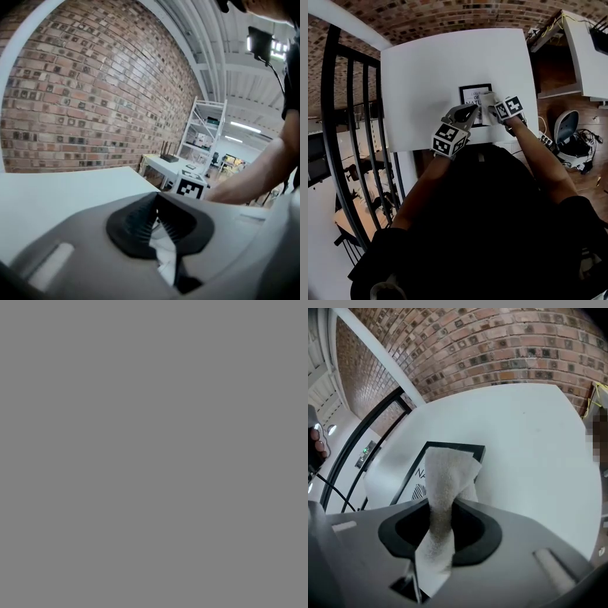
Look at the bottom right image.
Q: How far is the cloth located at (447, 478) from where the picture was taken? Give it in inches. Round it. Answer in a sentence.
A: The range from the camera to the cloth located at (447, 478) is 4 inches.
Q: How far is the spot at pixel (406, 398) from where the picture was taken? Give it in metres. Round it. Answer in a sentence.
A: The range from the camera to the spot at pixel (406, 398) is 0.82 metres.
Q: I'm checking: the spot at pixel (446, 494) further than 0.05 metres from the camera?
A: yes
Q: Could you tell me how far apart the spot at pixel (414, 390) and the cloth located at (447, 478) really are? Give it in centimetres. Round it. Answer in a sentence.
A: The distance of the spot at pixel (414, 390) from the cloth located at (447, 478) is about 80 centimetres.
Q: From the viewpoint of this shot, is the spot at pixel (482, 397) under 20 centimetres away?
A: no
